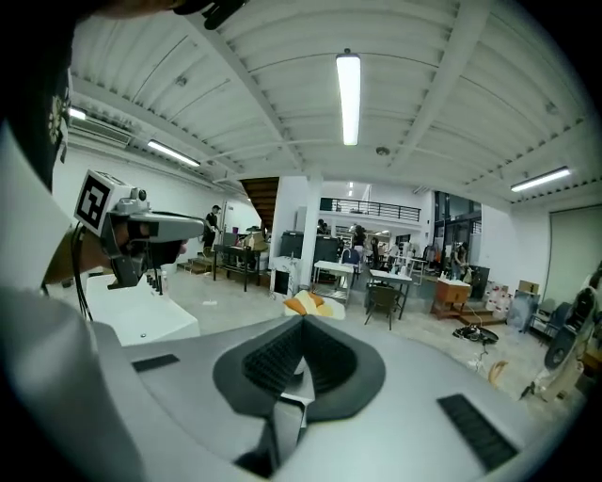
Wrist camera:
### Pick the farther one: the point at (x=339, y=265) or the point at (x=372, y=139). Answer in a sentence.
Depth comparison of the point at (x=339, y=265) and the point at (x=372, y=139): the farther is the point at (x=339, y=265).

### How far would I have to move to get from the point at (x=372, y=139) to the point at (x=293, y=303) in a straight line? Answer in a sentence.
The 3D distance between the point at (x=372, y=139) and the point at (x=293, y=303) comes to 2.79 m.

### Please report the distance between the lens and the point at (x=326, y=249). Answer in a sentence.
From the look of it, the point at (x=326, y=249) is 3.11 m from the camera.

### Tell me how far into the scene the point at (x=325, y=129) sits, measured from the camera. Tell me briefly.
The point at (x=325, y=129) sits 1.81 m from the camera.

